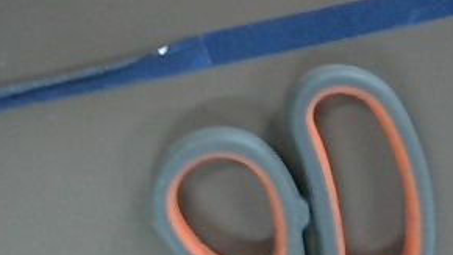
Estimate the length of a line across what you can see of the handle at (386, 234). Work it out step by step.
Actual span ≈ 3.5 cm
Edges: (317, 245), (433, 228)
Span in pixels = √((433 − 317)² + (245 − 228)²) = 117 px
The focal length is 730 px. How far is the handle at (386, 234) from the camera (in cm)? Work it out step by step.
Depth = focal length × actual span / span in pixels = 730 × 3.5 / 117 = 21.8 cm
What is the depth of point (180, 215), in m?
0.212
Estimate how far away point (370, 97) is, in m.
0.207
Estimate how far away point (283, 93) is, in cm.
20.8
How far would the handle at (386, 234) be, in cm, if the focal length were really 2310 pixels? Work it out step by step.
Depth = focal length × actual span / span in pixels = 2310 × 3.5 / 117 = 69.1 cm
